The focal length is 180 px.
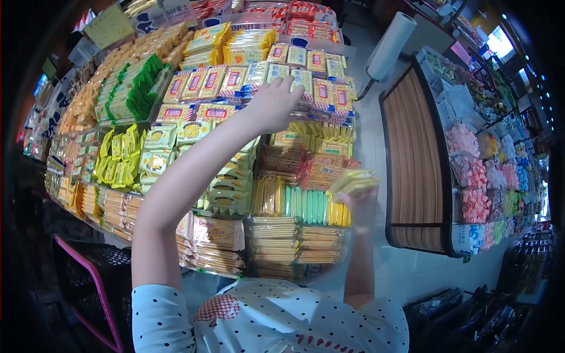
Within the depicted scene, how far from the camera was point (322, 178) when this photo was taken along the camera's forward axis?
50.0 cm

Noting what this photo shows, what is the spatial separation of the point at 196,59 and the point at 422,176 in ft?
4.755

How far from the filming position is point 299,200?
0.532m

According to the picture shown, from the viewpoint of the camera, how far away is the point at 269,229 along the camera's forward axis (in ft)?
1.477

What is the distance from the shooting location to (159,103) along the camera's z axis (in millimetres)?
389

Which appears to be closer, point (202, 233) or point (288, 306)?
point (288, 306)

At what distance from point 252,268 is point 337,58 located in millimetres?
784

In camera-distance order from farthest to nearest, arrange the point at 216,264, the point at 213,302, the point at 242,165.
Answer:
1. the point at 216,264
2. the point at 242,165
3. the point at 213,302

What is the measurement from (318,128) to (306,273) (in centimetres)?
46.4

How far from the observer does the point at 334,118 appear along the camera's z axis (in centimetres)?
47.5

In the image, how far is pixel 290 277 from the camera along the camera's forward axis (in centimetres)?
49.9

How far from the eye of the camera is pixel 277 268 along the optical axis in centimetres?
49.6

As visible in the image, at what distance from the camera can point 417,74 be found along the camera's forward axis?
1.031m

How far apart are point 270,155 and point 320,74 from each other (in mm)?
297

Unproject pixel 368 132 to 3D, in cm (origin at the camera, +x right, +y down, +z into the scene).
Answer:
(79.5, -50.0, 158.8)

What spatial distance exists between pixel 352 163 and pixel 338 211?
14.9cm

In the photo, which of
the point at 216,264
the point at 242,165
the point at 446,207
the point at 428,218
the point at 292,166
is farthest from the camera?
the point at 428,218

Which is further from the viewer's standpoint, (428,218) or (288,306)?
(428,218)

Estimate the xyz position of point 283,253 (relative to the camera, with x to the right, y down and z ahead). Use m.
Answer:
(-0.008, 0.186, 0.461)

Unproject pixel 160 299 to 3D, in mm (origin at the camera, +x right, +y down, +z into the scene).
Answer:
(-145, 134, 138)

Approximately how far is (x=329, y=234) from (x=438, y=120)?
3.760 feet

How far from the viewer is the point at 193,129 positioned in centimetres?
35.9
